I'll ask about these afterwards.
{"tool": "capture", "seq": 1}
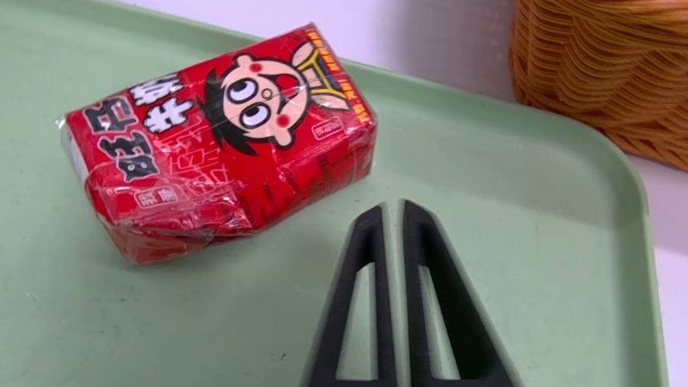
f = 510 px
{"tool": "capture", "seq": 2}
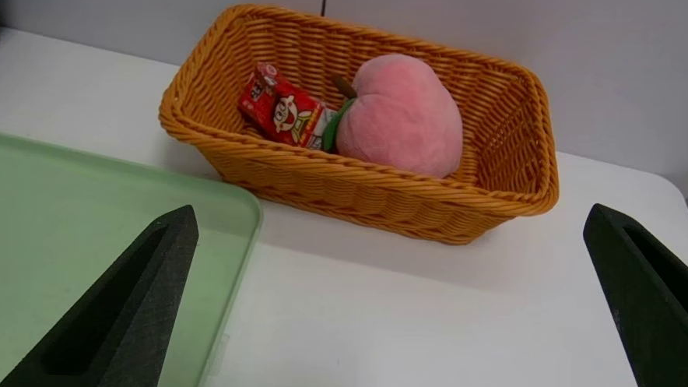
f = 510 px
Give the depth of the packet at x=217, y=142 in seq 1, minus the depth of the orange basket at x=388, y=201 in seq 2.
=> -22 centimeters
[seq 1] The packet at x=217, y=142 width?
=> Roughly 6 centimeters
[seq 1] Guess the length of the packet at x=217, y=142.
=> Roughly 9 centimeters
